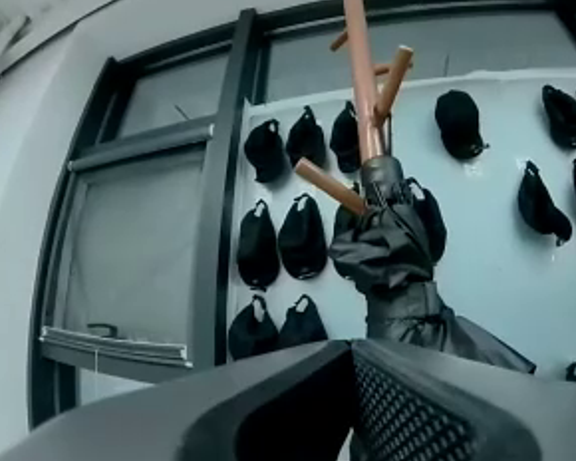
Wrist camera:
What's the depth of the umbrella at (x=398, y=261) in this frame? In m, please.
0.199 metres.
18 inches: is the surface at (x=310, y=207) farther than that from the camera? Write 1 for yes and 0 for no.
1
